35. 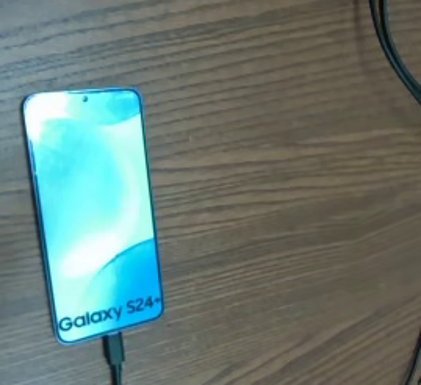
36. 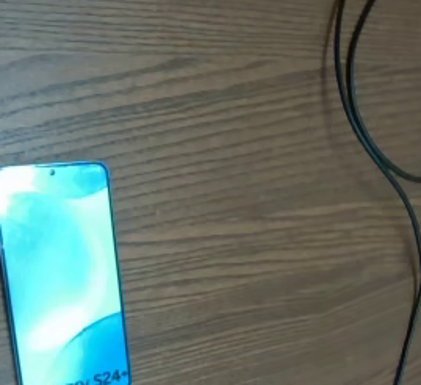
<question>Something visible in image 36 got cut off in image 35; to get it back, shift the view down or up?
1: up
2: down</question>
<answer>1</answer>
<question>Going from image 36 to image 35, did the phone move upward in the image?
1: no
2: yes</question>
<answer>2</answer>
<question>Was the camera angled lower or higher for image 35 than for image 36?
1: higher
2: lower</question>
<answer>2</answer>
